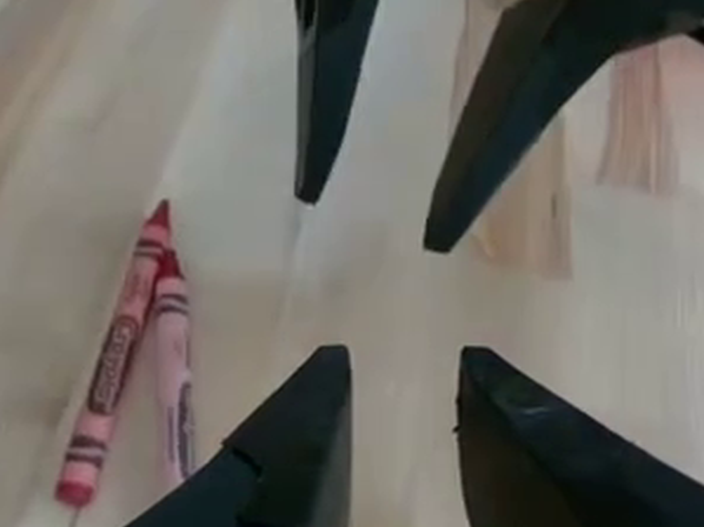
Q1. For this photo, is pixel column 361, row 15 or pixel column 38, row 398 closer to the camera?
A1. Pixel column 361, row 15

Q2. Give me the depth of pixel column 293, row 434. Write numbers in words.
A2. Eight centimetres

Q3. In this picture, how far from the camera is pixel column 182, row 377? Write numbers in words.
A3. Nineteen centimetres

